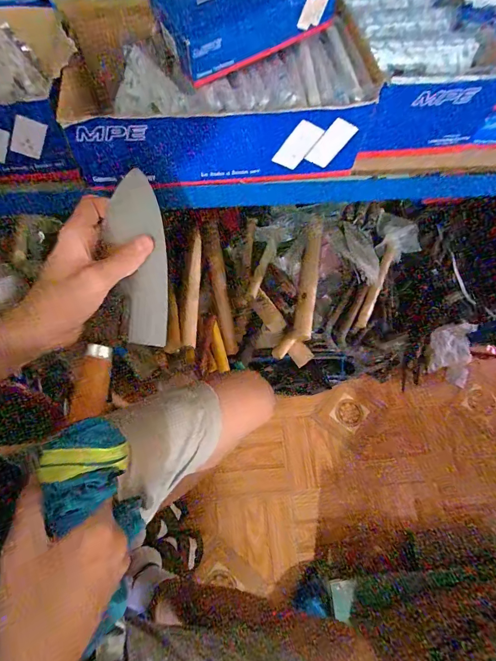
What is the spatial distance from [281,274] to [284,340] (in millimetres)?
185

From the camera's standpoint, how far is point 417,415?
42.37 inches

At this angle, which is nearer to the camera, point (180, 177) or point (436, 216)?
point (180, 177)

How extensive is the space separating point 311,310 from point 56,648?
70.4cm

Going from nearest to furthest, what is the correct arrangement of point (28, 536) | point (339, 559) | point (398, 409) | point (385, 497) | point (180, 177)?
point (28, 536) → point (180, 177) → point (339, 559) → point (385, 497) → point (398, 409)

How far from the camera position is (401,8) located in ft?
1.39

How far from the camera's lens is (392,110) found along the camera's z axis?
0.37 m

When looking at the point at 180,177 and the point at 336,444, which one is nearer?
the point at 180,177

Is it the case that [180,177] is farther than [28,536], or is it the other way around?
[180,177]

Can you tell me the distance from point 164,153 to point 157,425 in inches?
13.15

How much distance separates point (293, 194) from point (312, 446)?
77.7 cm

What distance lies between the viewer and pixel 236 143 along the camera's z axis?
0.36 metres

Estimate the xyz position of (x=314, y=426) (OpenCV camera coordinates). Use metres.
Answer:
(0.194, 0.284, 1.040)

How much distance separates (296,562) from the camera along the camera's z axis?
87.0 cm

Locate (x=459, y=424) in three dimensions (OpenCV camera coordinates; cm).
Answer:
(63.1, 28.4, 108.3)

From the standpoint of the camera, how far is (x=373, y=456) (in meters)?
1.02

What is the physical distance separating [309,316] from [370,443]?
18.38 inches

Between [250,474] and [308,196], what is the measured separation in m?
0.77

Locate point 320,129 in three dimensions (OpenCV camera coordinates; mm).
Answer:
(69, -193, 361)

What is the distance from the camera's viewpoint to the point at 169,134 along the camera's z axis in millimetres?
338

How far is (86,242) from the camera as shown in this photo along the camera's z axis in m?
0.30

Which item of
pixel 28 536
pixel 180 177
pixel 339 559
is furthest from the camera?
pixel 339 559

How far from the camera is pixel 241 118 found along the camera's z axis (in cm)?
33.6
